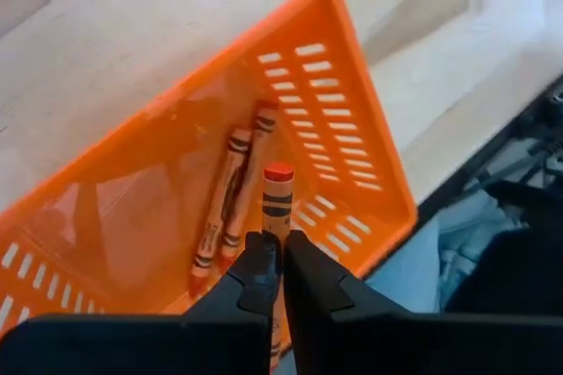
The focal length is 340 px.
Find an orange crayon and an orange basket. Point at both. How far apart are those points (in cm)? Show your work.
Orange crayon: at (241, 135), depth ≈ 16.1 cm
Orange basket: at (86, 250), depth ≈ 15.5 cm
Offset across the image ≈ 8.9 cm
Depth offset = 16.1 - 15.5 = 0.6 cm
Straight-line distance = √(offset across the image² + depth offset²) = √(8.9² + 0.6²) = 8.9 cm
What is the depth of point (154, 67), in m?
0.14
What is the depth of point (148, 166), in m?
0.15
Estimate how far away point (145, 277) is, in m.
0.17
